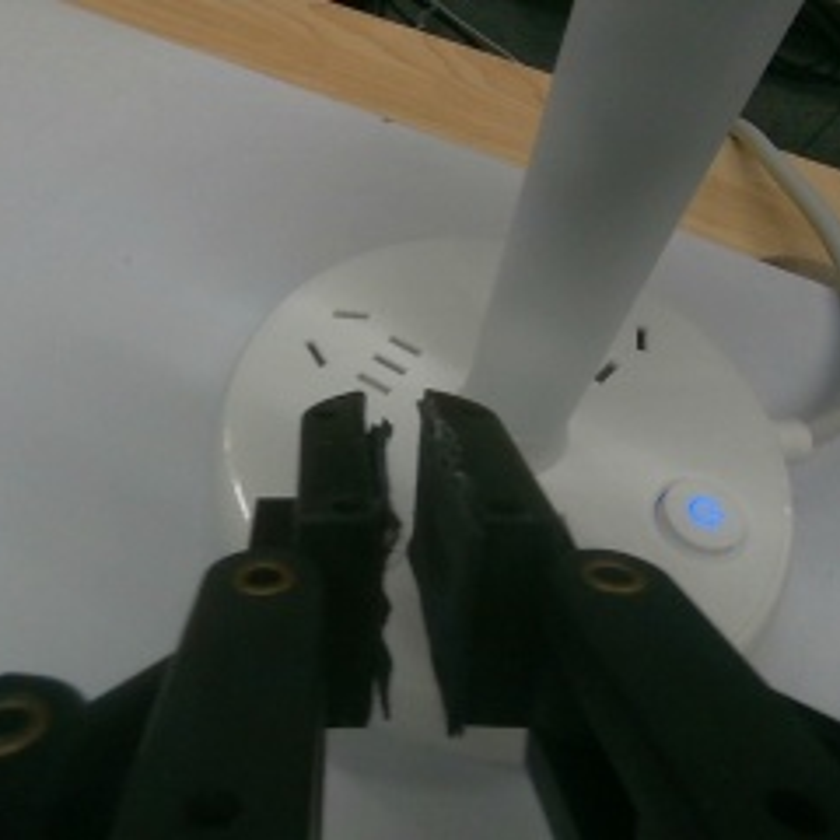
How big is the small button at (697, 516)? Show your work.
Real span: about 1.7 cm
Endpoints: (659, 516), (743, 516)
Span in the image = 743 - 659 = 84 px
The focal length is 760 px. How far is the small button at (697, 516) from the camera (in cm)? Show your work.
Depth = focal length * real span / span in the image = 760 * 1.7 / 84 = 15.4 cm
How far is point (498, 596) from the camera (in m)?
0.074
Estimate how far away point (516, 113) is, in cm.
30.2
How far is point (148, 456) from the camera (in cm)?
18.3
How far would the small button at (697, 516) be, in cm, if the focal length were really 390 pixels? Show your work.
Depth = focal length * real span / span in the image = 390 * 1.7 / 84 = 7.9 cm
